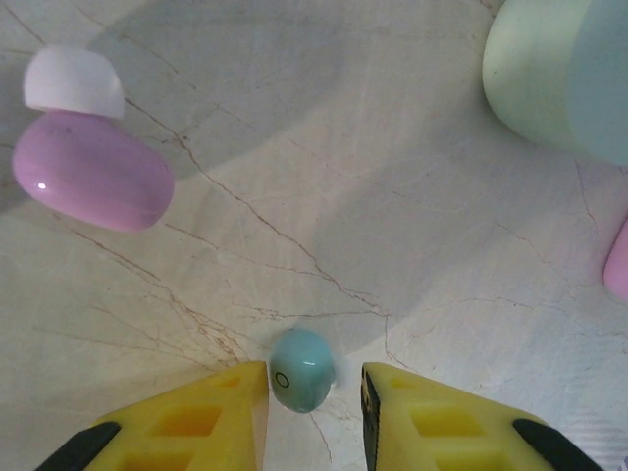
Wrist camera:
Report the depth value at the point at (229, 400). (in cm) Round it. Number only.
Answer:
7
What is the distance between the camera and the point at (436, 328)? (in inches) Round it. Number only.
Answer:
5
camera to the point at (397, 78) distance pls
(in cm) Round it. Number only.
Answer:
9
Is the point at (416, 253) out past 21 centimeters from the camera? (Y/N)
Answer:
N
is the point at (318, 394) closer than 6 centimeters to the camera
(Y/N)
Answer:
N
